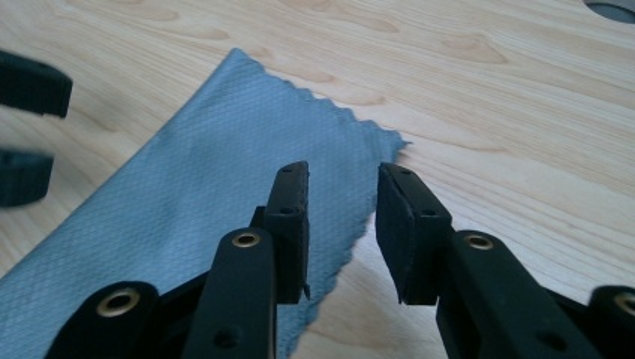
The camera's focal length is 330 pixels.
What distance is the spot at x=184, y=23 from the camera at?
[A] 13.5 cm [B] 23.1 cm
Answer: [B] 23.1 cm
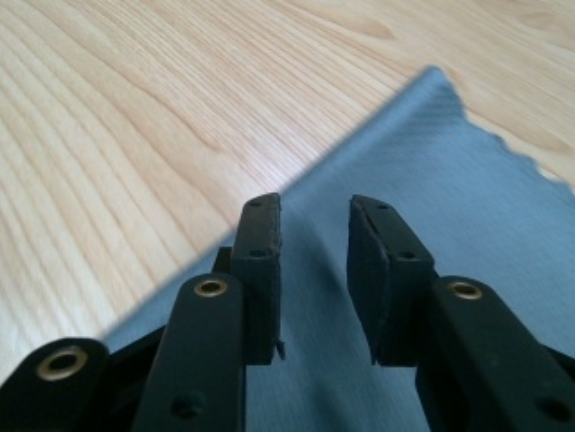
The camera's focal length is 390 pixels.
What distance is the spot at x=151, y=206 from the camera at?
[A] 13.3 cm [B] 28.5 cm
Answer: [A] 13.3 cm
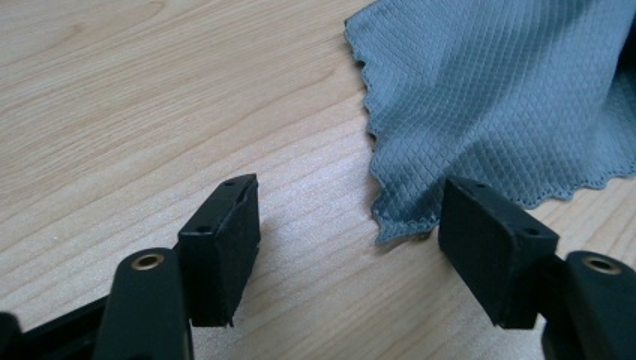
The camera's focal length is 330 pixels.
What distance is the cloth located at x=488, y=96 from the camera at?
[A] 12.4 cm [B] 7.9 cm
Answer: [A] 12.4 cm
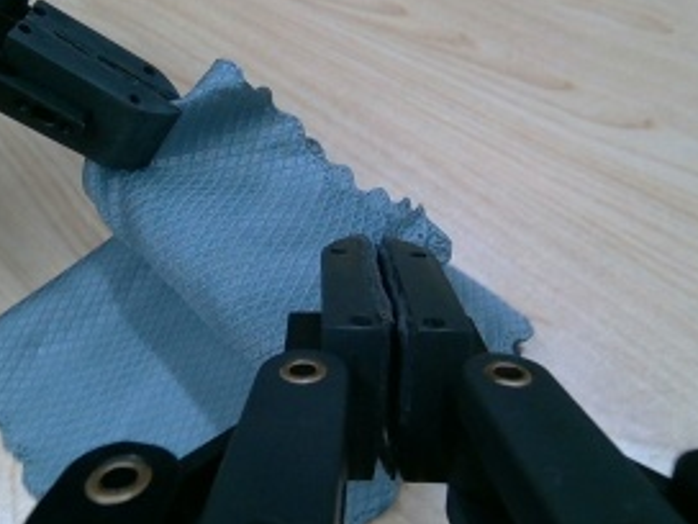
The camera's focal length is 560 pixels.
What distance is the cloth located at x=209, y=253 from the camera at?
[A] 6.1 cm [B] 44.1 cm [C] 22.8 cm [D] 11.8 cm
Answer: [D] 11.8 cm
